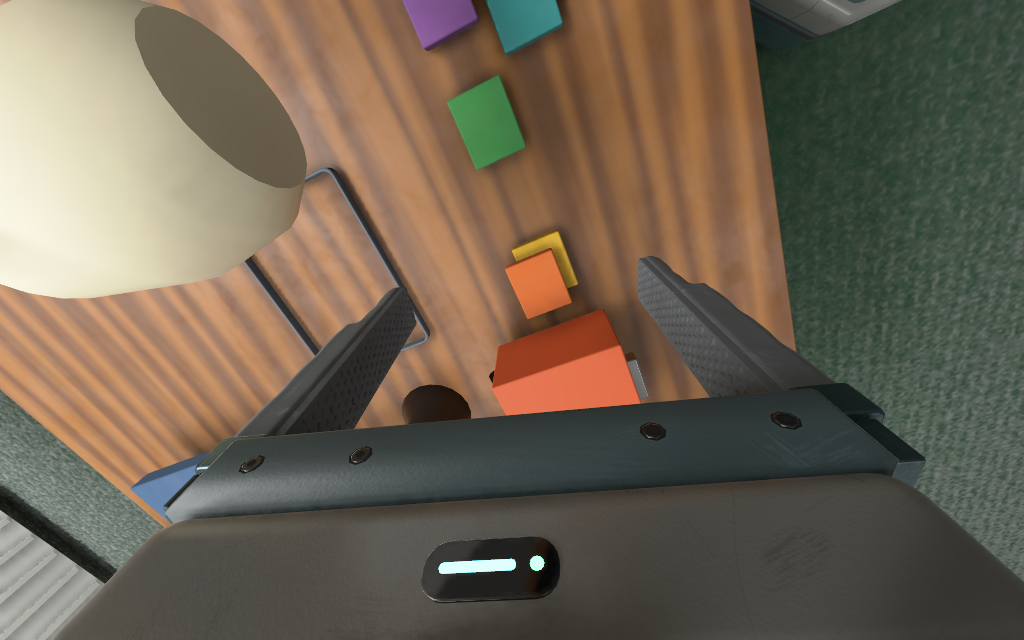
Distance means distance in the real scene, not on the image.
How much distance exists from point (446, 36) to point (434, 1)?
0.076ft

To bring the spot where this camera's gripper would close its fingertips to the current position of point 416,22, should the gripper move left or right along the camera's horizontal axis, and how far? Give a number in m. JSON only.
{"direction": "left", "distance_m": 0.081}

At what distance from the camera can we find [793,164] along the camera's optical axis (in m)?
1.049

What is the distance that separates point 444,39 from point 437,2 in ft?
0.076

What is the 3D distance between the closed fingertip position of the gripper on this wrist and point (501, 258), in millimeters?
180

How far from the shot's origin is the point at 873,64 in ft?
3.097

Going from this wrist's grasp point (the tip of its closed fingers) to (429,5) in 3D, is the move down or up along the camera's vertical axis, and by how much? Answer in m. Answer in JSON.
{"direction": "up", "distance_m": 0.230}

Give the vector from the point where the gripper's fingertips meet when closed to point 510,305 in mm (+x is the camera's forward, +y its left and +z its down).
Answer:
(194, 7, 0)

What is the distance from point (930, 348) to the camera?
1.273 meters

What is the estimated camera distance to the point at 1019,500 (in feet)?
5.089

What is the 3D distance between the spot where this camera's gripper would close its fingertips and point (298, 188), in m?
0.122

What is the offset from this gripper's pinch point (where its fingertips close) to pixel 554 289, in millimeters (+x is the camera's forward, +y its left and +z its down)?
(159, -37, -15)

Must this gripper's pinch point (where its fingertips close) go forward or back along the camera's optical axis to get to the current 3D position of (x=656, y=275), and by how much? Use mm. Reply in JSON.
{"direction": "back", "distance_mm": 37}

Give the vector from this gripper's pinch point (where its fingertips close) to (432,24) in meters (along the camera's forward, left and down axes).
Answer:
(0.082, 0.069, -0.219)

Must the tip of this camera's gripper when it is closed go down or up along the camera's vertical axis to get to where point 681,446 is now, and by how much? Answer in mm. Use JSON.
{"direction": "down", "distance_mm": 38}

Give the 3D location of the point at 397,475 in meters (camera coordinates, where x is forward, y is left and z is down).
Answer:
(0.069, 0.022, 0.029)

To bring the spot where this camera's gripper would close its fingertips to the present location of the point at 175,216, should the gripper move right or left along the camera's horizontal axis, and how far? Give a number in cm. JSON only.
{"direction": "left", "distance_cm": 13.0}

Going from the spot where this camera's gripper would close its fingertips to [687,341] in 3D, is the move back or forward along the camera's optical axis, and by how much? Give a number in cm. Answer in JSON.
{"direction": "back", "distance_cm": 6.7}

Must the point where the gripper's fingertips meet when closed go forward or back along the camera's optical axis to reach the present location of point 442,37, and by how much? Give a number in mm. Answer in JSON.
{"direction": "forward", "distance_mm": 86}

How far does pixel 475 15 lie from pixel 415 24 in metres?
0.048
